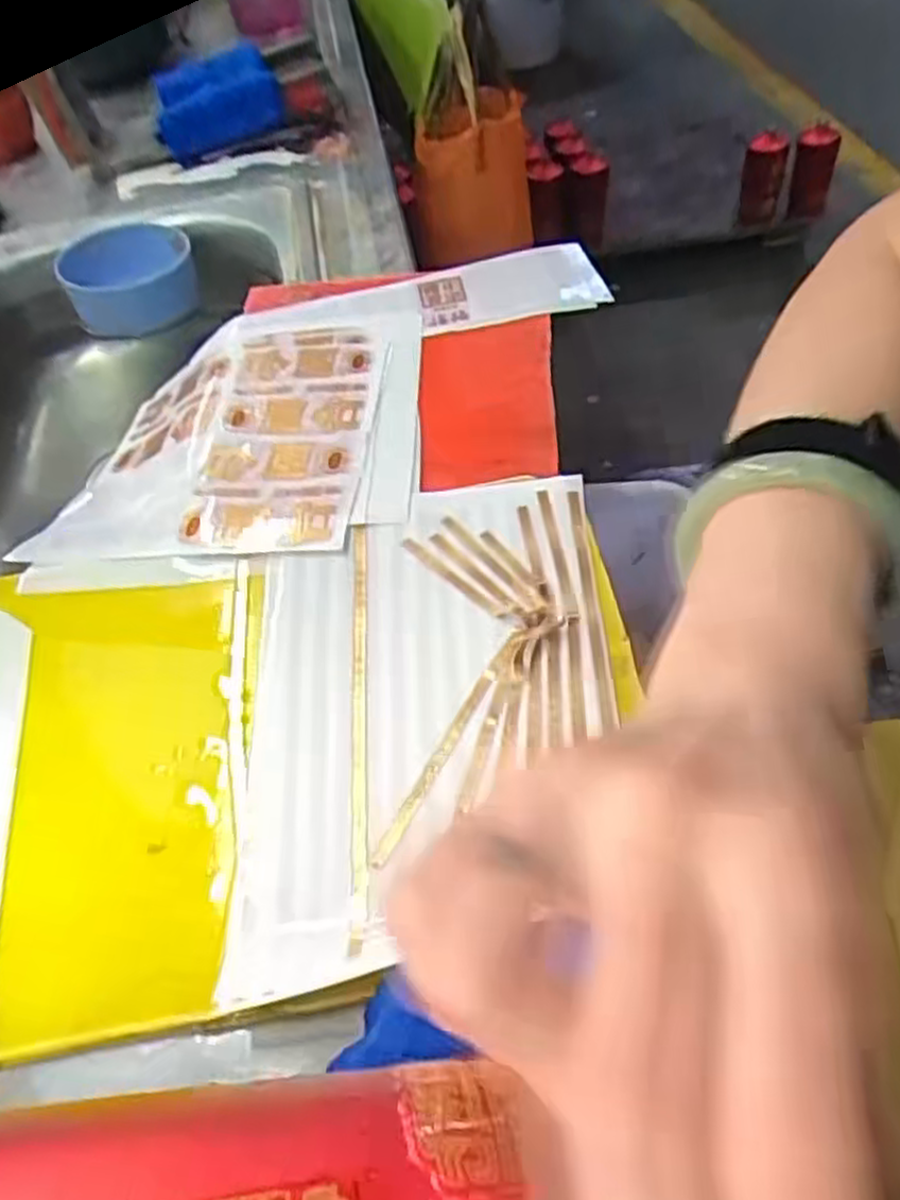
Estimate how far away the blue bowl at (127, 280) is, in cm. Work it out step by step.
Opposite edges: (56, 279), (198, 279)
True span: about 12.5 cm
Span in pixels = 198 - 56 = 142 px
Focal length: about 820 px
Depth = focal length * true span / span in pixels = 820 * 12.5 / 142 = 72.2 cm
